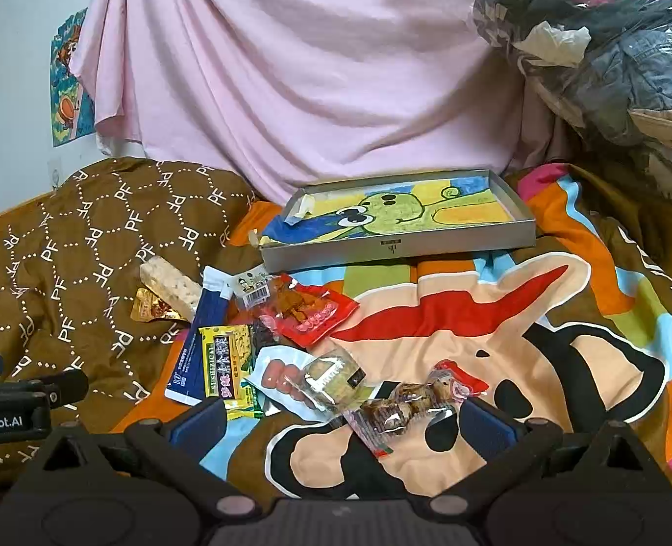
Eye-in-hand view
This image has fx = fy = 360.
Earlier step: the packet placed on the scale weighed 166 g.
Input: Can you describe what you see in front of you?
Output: A pile of packaged snacks lies on a colourful cartoon-patterned blanket, with a shallow grey box behind it, a pink cloth hanging at the back and dark gripper parts in the foreground.
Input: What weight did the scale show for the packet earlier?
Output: 166 g
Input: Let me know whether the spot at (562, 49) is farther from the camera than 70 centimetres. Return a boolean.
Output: false
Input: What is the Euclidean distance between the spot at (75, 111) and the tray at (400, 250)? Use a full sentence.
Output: The vector from the spot at (75, 111) to the tray at (400, 250) has a length of 88.3 centimetres.
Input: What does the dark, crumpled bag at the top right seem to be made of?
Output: It seems to be made of thin plastic.
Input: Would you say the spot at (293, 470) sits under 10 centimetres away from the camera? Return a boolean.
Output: false
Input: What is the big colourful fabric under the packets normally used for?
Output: It is normally used as bedding to keep someone warm.
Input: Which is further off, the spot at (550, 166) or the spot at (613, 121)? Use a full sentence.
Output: Comparing how far the spot at (550, 166) and the spot at (613, 121) are from the camera, the farther is the spot at (550, 166).
